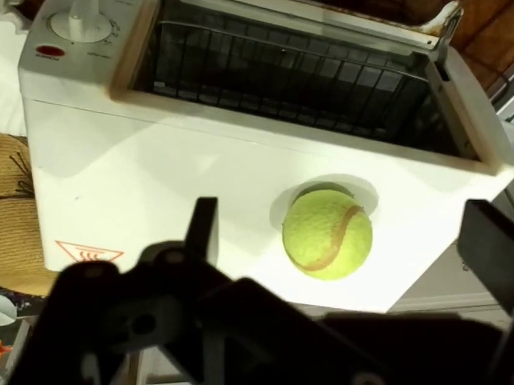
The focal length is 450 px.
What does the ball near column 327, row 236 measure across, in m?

Roughly 0.063 m.

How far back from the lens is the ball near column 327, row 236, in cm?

29.6 cm.

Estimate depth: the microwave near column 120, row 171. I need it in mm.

319 mm.

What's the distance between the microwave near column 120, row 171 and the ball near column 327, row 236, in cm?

15.1 cm or so.

